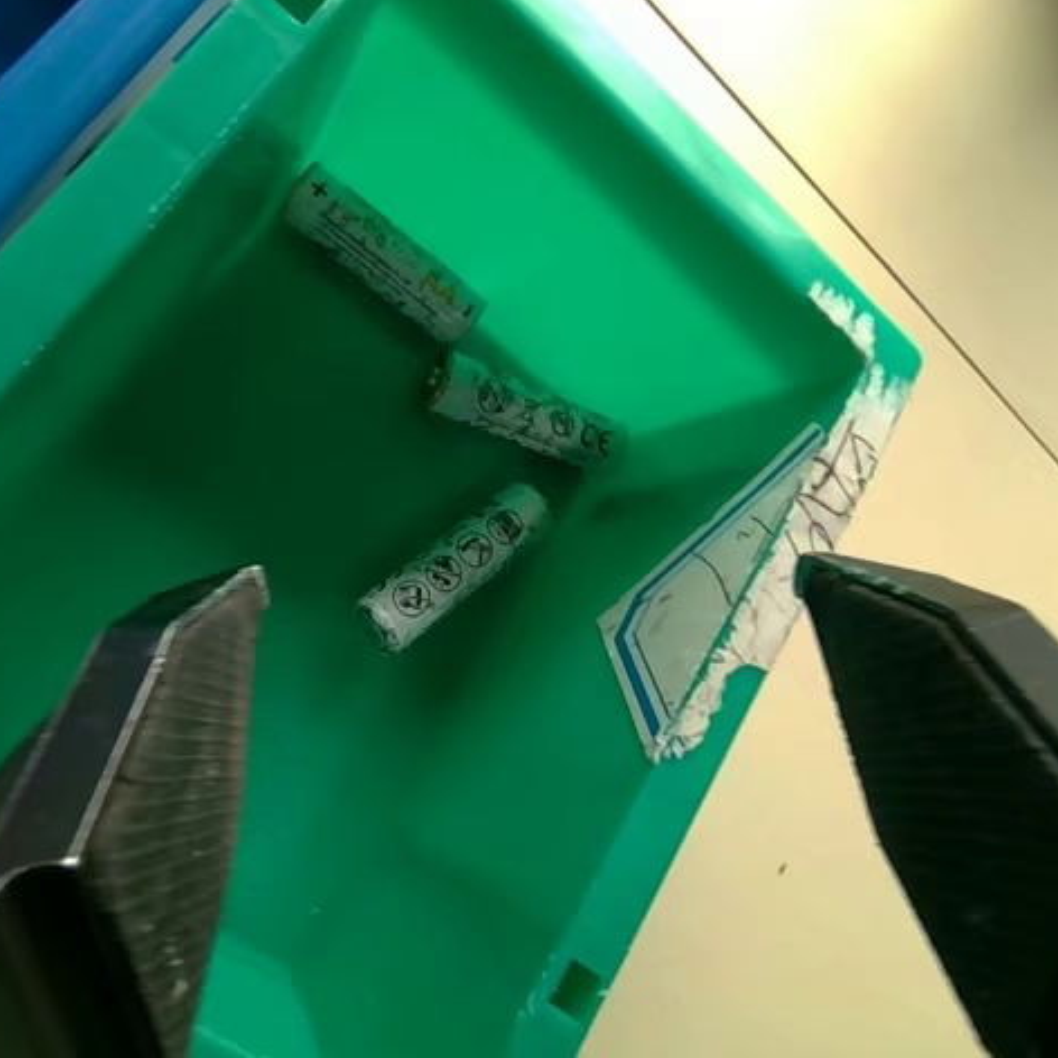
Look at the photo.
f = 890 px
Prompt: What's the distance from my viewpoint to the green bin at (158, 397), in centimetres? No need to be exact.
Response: 19 centimetres

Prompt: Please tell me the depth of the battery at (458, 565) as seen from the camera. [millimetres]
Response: 202 millimetres

